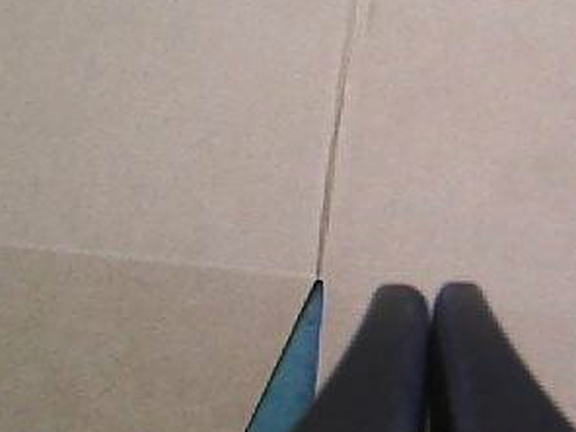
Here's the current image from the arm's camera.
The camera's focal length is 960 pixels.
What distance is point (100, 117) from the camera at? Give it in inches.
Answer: 12.0 inches
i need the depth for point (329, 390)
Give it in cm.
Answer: 9.5 centimetres
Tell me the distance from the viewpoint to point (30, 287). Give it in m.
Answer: 0.297 metres
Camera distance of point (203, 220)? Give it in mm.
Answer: 296 millimetres
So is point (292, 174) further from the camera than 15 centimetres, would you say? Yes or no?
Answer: yes
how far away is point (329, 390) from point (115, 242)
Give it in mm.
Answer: 210 millimetres
